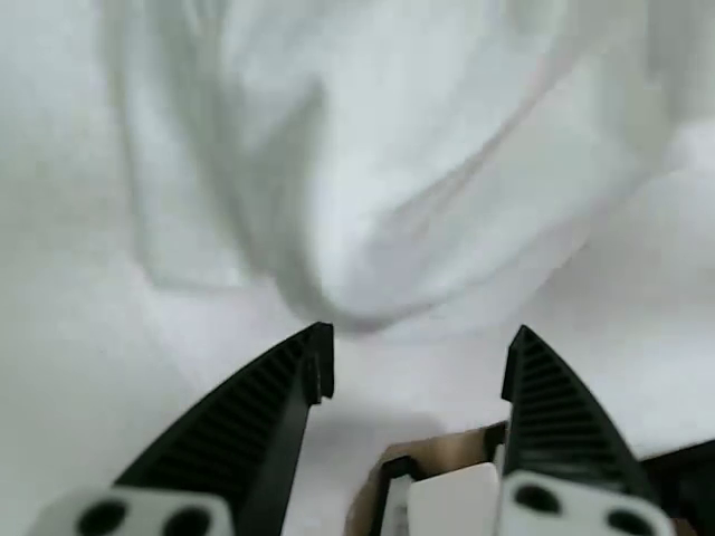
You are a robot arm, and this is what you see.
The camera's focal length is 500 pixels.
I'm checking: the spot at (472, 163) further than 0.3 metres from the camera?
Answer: no
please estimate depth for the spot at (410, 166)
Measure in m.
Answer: around 0.190 metres
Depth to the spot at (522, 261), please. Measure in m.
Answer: around 0.207 metres
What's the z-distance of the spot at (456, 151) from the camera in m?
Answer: around 0.188 metres
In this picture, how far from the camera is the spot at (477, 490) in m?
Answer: around 0.223 metres
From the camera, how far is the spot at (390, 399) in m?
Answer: around 0.237 metres
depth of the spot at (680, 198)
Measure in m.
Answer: around 0.198 metres
